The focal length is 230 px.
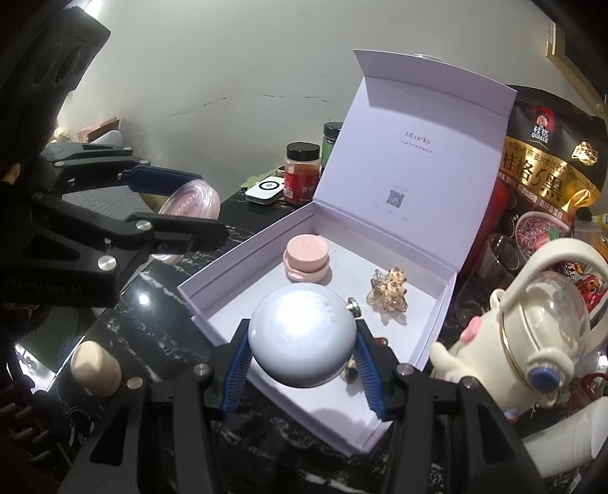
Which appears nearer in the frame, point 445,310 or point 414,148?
point 445,310

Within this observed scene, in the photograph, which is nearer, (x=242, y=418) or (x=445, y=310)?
(x=242, y=418)

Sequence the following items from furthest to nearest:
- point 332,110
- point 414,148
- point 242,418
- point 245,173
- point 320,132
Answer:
point 245,173 > point 320,132 > point 332,110 > point 414,148 > point 242,418

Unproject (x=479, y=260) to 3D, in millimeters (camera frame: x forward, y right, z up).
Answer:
(217, 209, 3)

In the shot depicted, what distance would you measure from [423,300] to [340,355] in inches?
9.20

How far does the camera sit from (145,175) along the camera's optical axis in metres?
0.12

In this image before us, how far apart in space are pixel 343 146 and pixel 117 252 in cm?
30.8

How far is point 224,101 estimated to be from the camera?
0.48 m

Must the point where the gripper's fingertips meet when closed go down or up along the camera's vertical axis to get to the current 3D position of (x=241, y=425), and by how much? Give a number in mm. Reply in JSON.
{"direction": "down", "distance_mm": 112}

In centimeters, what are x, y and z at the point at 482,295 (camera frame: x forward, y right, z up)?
(22.0, 22.0, -3.9)

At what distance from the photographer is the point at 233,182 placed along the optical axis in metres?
0.64

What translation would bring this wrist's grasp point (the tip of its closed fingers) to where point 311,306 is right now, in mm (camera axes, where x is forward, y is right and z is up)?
(-29, 3, 18)

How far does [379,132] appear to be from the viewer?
267 mm

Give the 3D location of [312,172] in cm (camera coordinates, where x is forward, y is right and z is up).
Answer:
(38.5, 1.8, 15.7)

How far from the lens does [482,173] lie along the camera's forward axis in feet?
0.66

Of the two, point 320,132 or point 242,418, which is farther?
point 320,132

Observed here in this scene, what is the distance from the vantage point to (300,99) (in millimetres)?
420

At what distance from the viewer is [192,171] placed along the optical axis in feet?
2.25

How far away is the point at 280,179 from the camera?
47.1 centimetres

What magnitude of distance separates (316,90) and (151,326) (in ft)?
1.69

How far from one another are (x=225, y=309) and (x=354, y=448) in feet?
0.66

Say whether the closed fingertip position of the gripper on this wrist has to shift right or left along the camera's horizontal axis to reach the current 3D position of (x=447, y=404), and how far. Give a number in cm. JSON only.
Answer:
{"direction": "right", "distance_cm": 5.0}

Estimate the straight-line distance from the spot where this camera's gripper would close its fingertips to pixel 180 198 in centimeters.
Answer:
11.3

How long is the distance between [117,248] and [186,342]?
0.19 metres

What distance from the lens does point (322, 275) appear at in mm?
284

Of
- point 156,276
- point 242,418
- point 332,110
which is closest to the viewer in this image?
point 242,418

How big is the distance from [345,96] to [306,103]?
8.9cm
